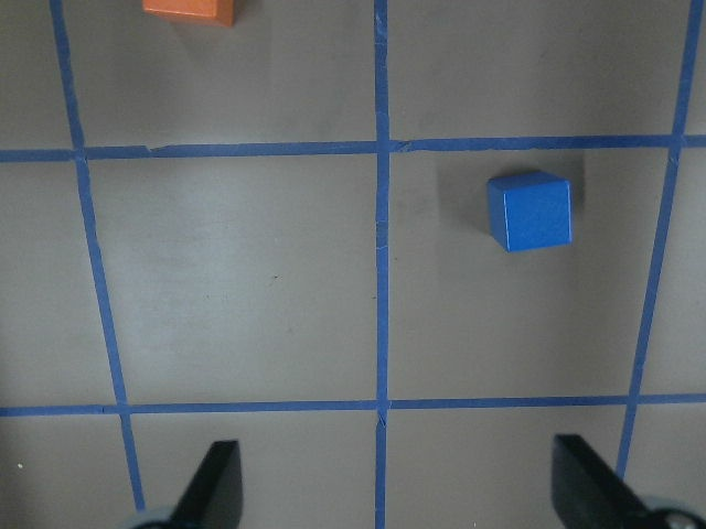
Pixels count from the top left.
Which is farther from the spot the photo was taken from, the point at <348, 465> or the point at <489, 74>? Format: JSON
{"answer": "point at <348, 465>"}
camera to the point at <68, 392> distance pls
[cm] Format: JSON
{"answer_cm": 48.2}
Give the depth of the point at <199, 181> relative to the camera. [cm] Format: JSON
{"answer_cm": 42.3}
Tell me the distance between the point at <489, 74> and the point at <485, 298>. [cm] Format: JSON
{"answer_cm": 18.7}
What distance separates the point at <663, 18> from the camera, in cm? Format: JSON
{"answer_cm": 38.7}
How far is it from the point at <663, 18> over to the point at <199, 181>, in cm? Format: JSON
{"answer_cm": 38.3}
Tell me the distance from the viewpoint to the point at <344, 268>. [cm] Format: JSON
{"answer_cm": 44.6}
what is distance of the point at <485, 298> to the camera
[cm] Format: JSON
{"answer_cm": 45.4}
